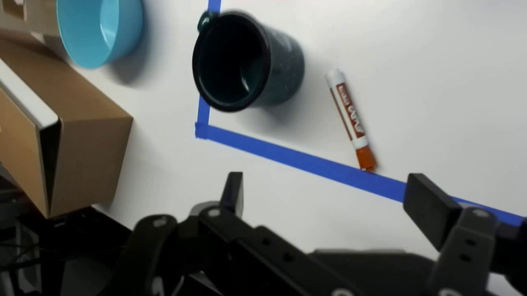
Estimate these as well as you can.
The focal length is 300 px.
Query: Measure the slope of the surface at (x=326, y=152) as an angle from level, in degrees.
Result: About 0 deg
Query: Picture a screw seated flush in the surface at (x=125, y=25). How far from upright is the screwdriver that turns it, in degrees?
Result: About 66 deg
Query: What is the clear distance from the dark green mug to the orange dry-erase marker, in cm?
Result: About 2.6 cm
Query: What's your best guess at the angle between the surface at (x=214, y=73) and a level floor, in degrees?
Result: About 86 deg
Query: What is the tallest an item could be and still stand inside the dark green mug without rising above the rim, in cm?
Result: About 8.4 cm
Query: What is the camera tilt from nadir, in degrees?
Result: About 34 deg
